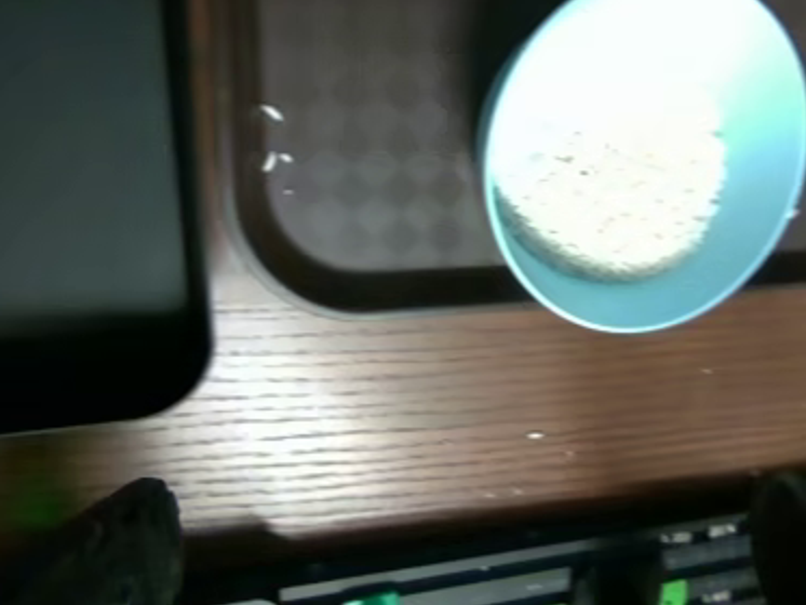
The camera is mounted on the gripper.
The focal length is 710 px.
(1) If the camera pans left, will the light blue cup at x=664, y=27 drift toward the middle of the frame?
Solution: no
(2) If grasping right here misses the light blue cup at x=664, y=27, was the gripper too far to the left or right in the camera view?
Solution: left
